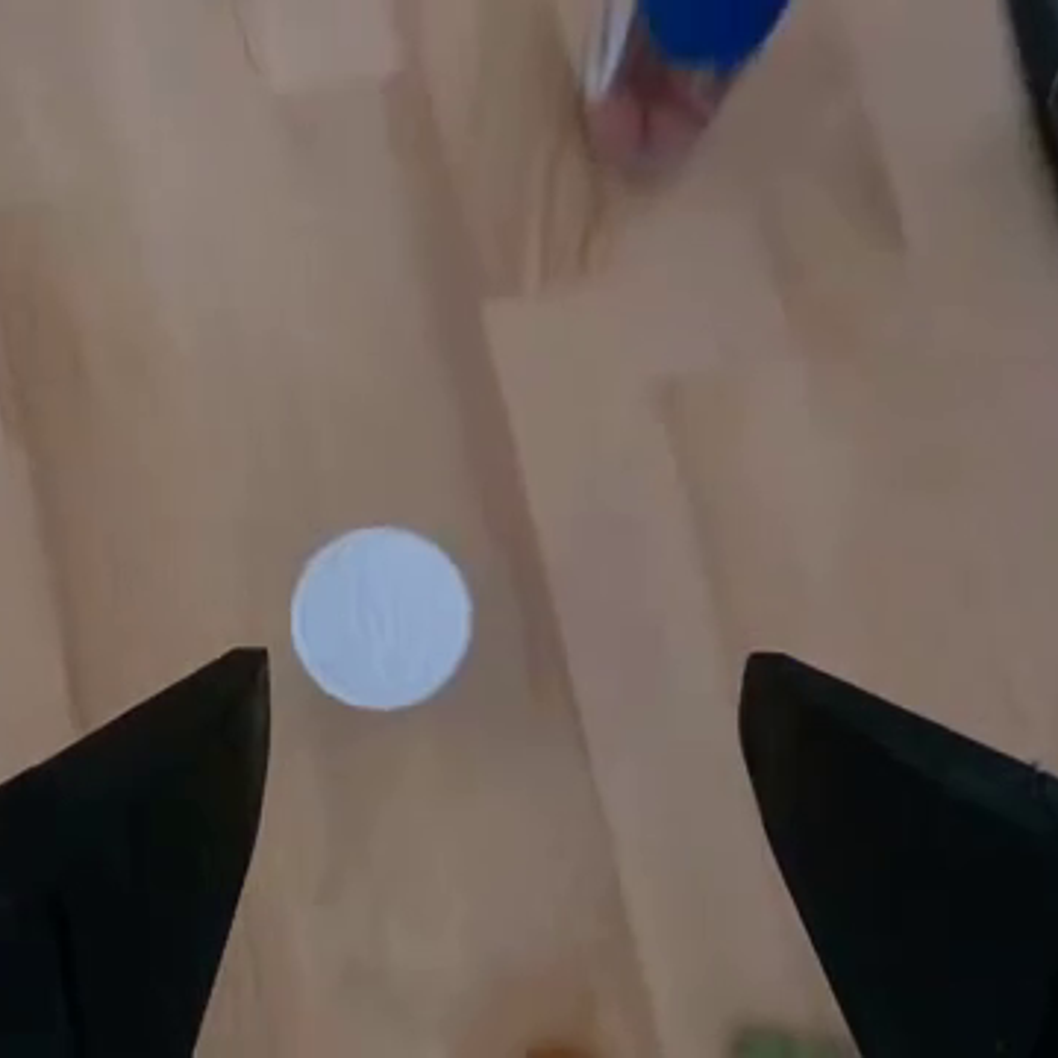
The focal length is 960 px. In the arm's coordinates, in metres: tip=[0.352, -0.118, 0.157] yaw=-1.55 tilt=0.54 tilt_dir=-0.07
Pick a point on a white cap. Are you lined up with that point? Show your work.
White cap: pixel (383, 615)
Going straight down, the gripper lands at: (443, 712)
Error right in the picture ≈ -0.017 m
Error up in the picture ≈ 0.019 m
Picture right, in the arm's axes = (cos(yaw), sin(yaw)) = (cos(-1.55), sin(-1.55)) = (0.021, -1.000)
Picture up, in the arm's axes = (-sin(yaw), cos(yaw)) = (1.000, 0.021)
Move = error right * picture right + error up * picture up = -0.017 * (0.021, -1.000) + 0.019 * (1.000, 0.021) = (0.019, 0.017) m
Goal = tip + move = (0.352, -0.118) + (0.019, 0.017) = (0.371, -0.101) m
Distance to move = sqrt(0.019^2 + 0.017^2) = 0.025 m
Lined up (within 0.02 m)? 0.025 >= 0.02, so no
